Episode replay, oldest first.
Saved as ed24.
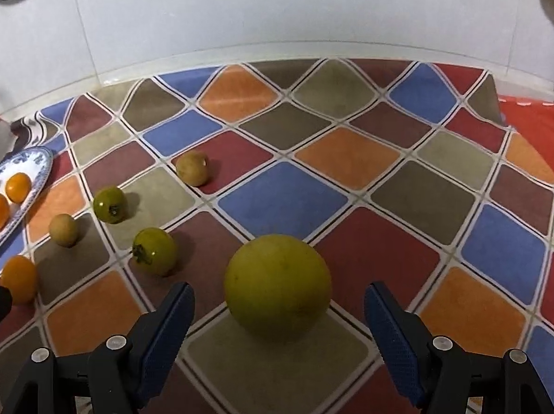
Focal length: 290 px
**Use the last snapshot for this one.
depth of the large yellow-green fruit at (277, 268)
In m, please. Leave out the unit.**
0.113

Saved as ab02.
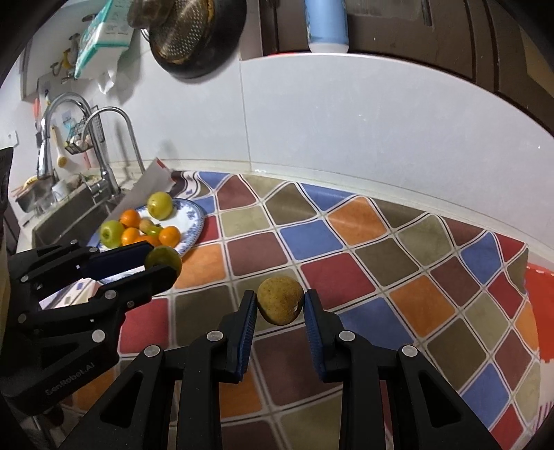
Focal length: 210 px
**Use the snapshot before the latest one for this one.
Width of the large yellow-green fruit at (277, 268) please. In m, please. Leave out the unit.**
0.046

